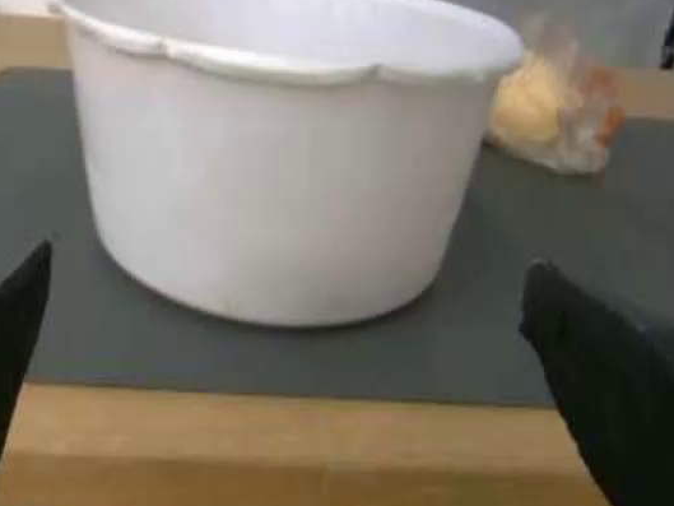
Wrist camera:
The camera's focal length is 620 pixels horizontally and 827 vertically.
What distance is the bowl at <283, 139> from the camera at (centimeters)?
23.8 cm.

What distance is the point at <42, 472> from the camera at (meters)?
0.209 m.

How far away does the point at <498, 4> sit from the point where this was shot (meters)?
3.085 m.

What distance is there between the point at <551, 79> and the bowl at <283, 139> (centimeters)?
32.4 cm.

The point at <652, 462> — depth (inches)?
3.9 in.

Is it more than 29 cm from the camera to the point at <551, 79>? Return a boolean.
True

